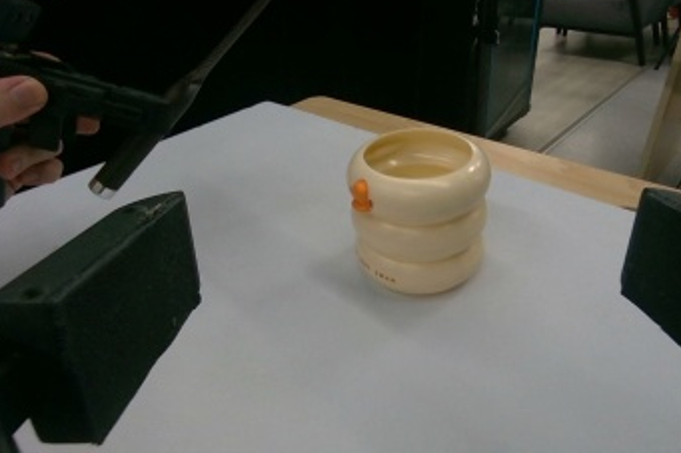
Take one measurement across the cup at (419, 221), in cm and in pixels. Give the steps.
Real span ≈ 12.8 cm
Edges: (419, 128), (419, 294)
Span in the image = 294 - 128 = 166 px
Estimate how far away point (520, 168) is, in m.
0.519
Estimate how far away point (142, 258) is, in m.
0.072
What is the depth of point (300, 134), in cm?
58.7
